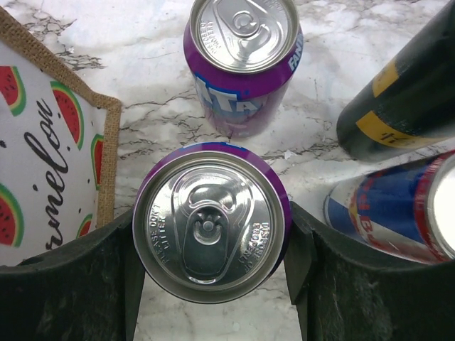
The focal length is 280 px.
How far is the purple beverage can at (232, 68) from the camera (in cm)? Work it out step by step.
Real size ≈ 5.6 cm
Edge pixels: (190, 68), (296, 68)
Size in pixels = 296 - 190 = 106 px
Depth = focal length · real size / size in pixels = 280 · 5.6 / 106 = 14.8 cm
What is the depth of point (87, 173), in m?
0.204
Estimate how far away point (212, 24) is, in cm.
13.8
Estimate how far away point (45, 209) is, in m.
0.149
